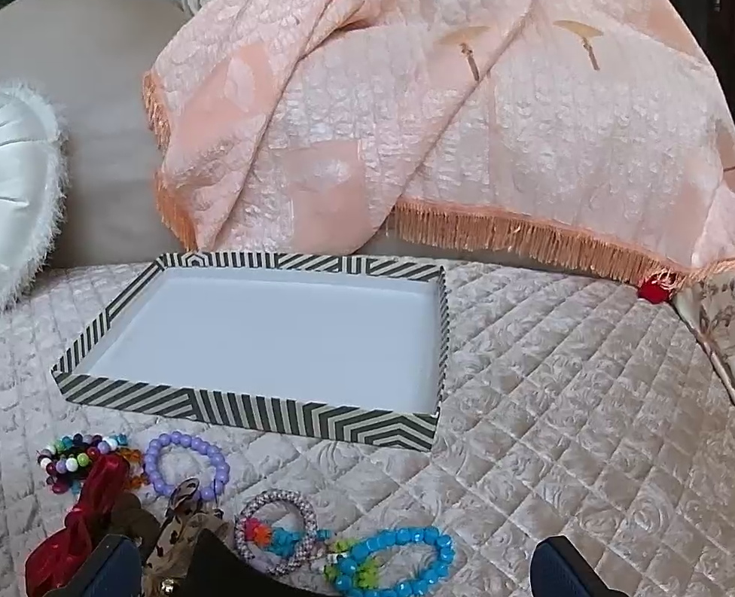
Question: what depth is the spot at (358, 365) at
Answer: approximately 397 mm

Question: what depth is the spot at (350, 465) at
Answer: approximately 305 mm

Question: what depth is the spot at (702, 372) at
Answer: approximately 438 mm

Question: what depth is the spot at (199, 150) at
Answer: approximately 531 mm

Question: what depth is the spot at (38, 218) at
Answer: approximately 506 mm

Question: what depth is the spot at (242, 522) at
Answer: approximately 253 mm

Question: Guess how far the spot at (187, 422) is from the lens.
Answer: approximately 338 mm

Question: Can you measure the spot at (187, 422) to the spot at (38, 218)?
Answer: approximately 403 mm

